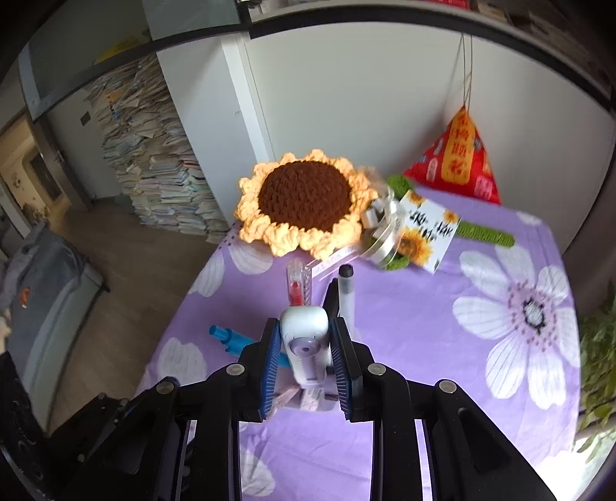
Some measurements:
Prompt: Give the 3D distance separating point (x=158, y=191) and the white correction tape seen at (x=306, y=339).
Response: 1.280 meters

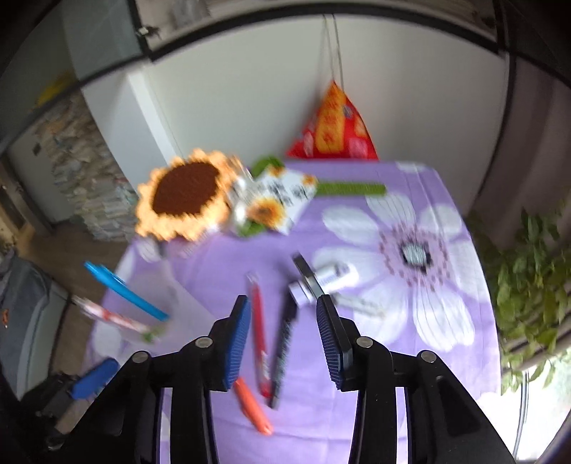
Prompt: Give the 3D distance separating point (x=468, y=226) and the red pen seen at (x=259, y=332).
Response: 0.585 meters

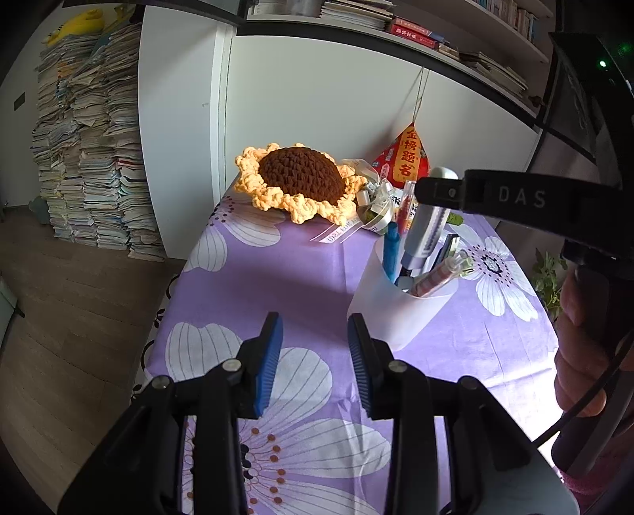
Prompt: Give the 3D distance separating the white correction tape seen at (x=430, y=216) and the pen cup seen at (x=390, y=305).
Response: 0.069 meters

